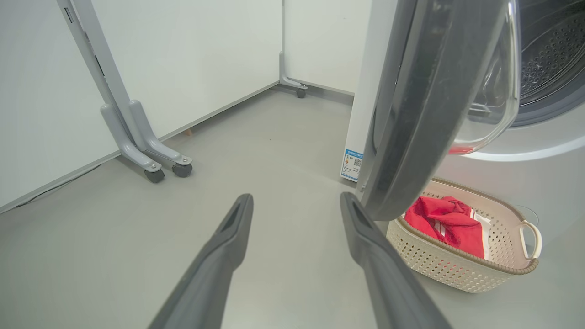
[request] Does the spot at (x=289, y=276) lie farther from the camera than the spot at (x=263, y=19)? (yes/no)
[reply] No
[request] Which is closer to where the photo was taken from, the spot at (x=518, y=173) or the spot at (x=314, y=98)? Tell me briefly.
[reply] The spot at (x=518, y=173), it seems.
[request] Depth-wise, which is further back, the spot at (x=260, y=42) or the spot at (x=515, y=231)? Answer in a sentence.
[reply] It would be the spot at (x=260, y=42).
